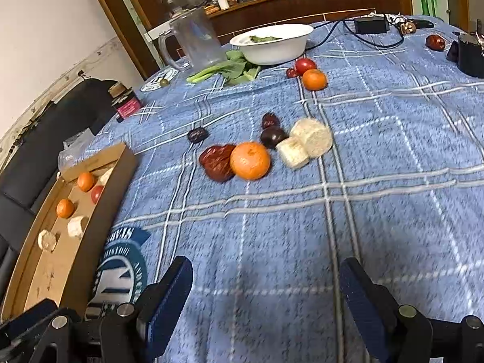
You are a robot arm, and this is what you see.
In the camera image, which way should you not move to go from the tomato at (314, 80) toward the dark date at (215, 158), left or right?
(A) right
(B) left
A
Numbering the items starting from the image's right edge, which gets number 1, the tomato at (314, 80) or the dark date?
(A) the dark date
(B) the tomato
B
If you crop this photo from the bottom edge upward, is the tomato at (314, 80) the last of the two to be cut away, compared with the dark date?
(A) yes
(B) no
A
